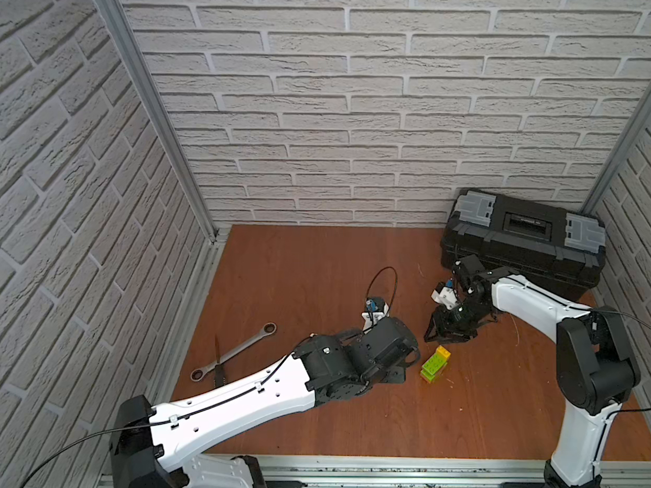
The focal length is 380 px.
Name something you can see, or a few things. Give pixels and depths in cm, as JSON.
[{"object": "silver ratchet wrench", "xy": [205, 369], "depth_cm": 92.9}, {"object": "black plastic toolbox", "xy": [485, 233], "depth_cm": 99.8}]
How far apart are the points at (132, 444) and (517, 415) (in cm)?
76.1
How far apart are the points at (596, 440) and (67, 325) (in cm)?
91.3
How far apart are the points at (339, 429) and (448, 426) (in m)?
0.246
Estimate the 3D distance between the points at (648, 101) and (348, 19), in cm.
72.4
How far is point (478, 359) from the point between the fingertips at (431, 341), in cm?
14.1
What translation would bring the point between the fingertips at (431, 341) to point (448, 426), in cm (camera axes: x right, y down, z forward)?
2.9, 17.9, -6.7
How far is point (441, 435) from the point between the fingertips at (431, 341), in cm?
21.1
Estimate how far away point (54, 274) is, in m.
0.649
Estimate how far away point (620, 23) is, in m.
0.802
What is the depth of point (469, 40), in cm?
82.5
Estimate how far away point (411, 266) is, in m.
1.146
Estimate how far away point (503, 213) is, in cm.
103.6
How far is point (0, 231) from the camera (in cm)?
55.2
